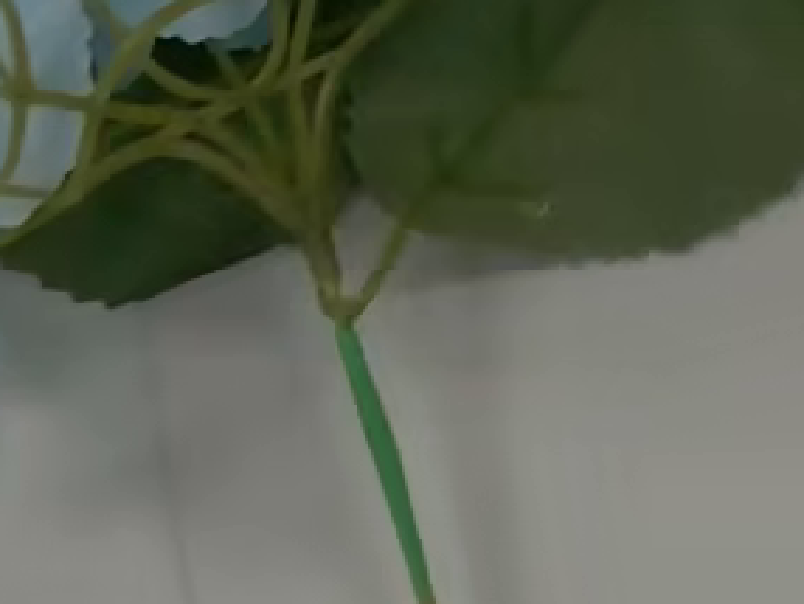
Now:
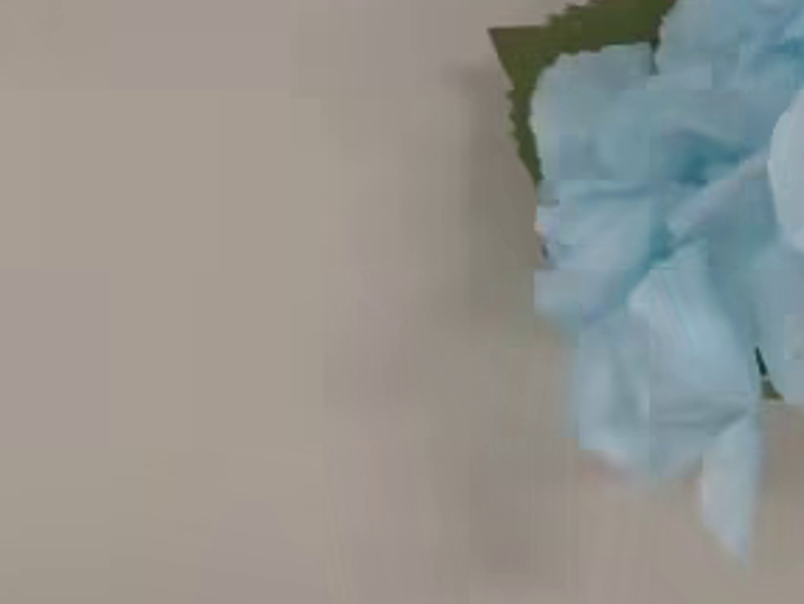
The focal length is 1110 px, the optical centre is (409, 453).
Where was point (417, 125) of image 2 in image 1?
out of view
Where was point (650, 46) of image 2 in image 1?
out of view
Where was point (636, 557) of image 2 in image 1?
out of view
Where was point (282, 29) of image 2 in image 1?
out of view
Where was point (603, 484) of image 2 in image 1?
out of view
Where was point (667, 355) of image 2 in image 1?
out of view
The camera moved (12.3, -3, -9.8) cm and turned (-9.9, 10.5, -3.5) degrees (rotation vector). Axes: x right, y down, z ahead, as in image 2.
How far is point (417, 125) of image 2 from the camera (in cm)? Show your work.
Same point in image 1: out of view, so can't triangulate
Depth by eye ≈ 25.2 cm
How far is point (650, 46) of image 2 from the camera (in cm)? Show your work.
Same point in image 1: out of view, so can't triangulate
Depth by eye ≈ 22.5 cm
